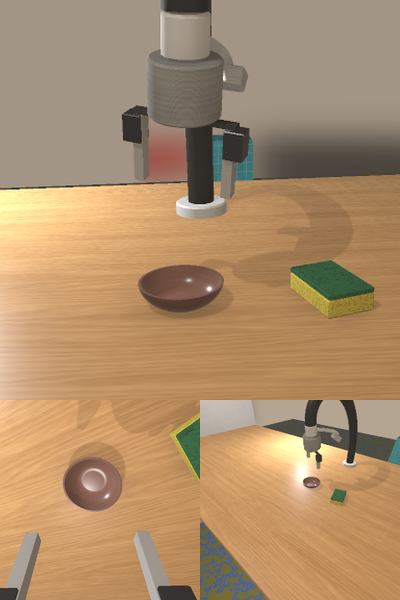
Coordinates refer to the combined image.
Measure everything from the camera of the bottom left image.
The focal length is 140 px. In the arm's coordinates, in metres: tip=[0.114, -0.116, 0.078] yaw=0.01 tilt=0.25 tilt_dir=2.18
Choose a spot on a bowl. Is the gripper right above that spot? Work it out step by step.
Bowl: at (92, 484)
Going straight down, the gripper lands at: (97, 480)
Error right in the picture ≈ -0.008 m
Error up in the picture ≈ -0.008 m
Picture right, in the arm's axes = (cos(yaw), sin(yaw)) = (cos(0.01), sin(0.01)) = (1.000, 0.010)
Picture up, in the arm's axes = (-sin(yaw), cos(yaw)) = (-0.010, 1.000)
Move = error right * picture right + error up * picture up = -0.008 * (1.000, 0.010) + (-0.008) * (-0.010, 1.000) = (-0.008, -0.008) m
Target = tip + move = (0.114, -0.116) + (-0.008, -0.008) = (0.106, -0.124) m
Length of the move = sqrt((-0.008)^2 + (-0.008)^2) = 0.011 m
Lined up (within 0.02 m)? 0.011 < 0.02, so yes
